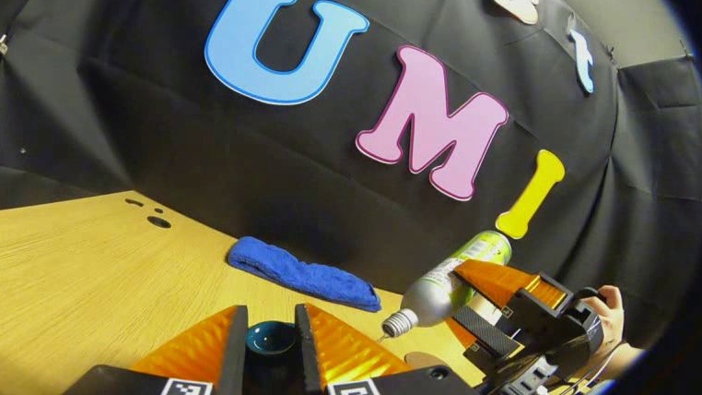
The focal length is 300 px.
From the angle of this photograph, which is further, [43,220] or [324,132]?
[324,132]

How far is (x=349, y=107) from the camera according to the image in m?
0.623

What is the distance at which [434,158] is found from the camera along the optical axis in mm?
683

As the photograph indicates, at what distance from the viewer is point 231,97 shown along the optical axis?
1.814 ft

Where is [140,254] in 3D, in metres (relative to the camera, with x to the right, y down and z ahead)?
(-0.307, 0.106, 0.353)

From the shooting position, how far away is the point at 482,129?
2.297 ft

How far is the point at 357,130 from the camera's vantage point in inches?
25.01

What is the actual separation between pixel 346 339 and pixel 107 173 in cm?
71.0

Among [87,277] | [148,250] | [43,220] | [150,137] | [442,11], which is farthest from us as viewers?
[442,11]

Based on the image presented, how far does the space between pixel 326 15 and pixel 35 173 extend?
82.8 centimetres

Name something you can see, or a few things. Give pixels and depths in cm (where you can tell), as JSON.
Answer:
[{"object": "dark teal teacup lid", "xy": [270, 346], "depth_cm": 10.8}, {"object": "folded blue cloth", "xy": [303, 274], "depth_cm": 58.9}, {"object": "tilted bottle", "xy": [444, 284]}, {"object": "wooden table", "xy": [34, 276], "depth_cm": 15.5}]

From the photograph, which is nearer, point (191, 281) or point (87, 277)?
point (87, 277)

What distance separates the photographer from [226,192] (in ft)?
2.011

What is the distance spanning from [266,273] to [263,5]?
0.655 m

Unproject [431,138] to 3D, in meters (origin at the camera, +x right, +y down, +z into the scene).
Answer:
(0.197, -0.151, 0.673)

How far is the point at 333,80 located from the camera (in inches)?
23.82

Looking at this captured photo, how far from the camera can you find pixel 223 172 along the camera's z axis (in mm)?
599

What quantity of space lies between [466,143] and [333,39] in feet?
1.397
